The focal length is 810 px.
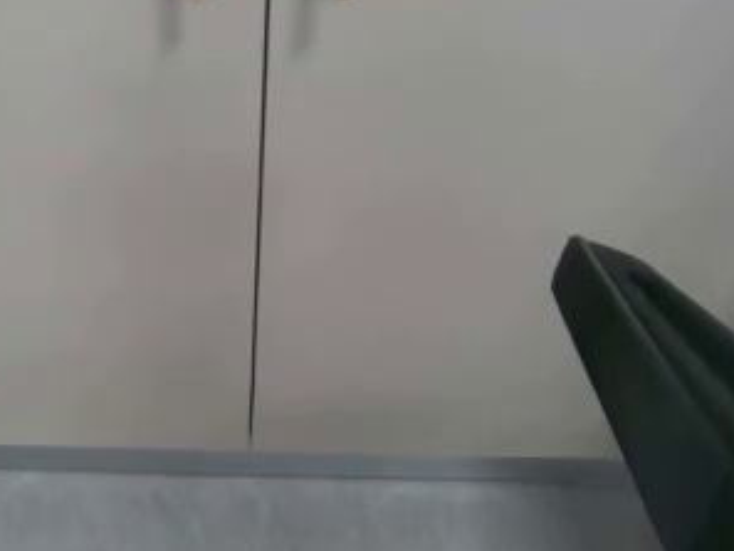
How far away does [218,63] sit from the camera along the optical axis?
51.0 centimetres

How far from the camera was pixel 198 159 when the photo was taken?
1.813 ft

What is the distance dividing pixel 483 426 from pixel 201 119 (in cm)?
40.7

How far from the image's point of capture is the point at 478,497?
88.0 cm

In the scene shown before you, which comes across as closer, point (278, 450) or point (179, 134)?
point (179, 134)

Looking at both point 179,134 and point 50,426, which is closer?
point 179,134

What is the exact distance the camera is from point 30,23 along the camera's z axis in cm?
47.4

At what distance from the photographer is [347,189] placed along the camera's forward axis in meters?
0.58

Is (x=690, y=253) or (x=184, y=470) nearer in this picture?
(x=690, y=253)

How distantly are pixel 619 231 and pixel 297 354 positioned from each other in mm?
267

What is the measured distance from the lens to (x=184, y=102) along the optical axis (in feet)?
1.72

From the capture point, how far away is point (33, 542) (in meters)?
0.76

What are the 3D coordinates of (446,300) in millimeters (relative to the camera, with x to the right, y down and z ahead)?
(60, 21, 665)

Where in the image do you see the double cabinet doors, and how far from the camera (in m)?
[255, 147], 0.552 m

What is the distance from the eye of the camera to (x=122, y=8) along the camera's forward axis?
47.7 centimetres

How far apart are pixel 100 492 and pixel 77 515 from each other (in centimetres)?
3.4

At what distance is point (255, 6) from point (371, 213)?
17.8cm

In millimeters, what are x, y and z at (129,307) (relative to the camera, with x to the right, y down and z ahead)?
(-193, 27, 628)
